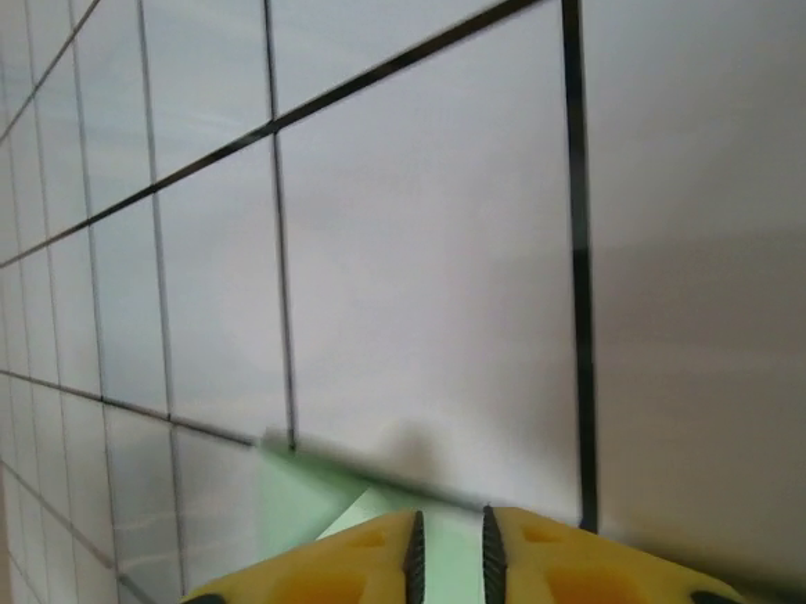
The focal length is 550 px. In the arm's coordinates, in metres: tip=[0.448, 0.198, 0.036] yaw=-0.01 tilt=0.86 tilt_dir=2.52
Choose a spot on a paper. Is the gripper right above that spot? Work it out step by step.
Paper: pixel (298, 496)
Going straight down, the gripper lands at: (528, 506)
Offset right in the picture ≈ -0.086 m
Offset up in the picture ≈ -0.015 m
Picture right, in the arm's axes = (cos(yaw), sin(yaw)) = (cos(-0.01), sin(-0.01)) = (1.000, -0.010)
Picture up, in the arm's axes = (-sin(yaw), cos(yaw)) = (0.010, 1.000)
Move = offset right · picture right + offset up · picture up = -0.086 · (1.000, -0.010) + (-0.015) · (0.010, 1.000) = (-0.086, -0.014) m
Goal = tip + move = (0.448, 0.198) + (-0.086, -0.014) = (0.362, 0.184) m
Length of the move = √((-0.086)² + (-0.014)²) = 0.087 m
Lined up (within 0.02 m)? 0.087 ≥ 0.02, so no
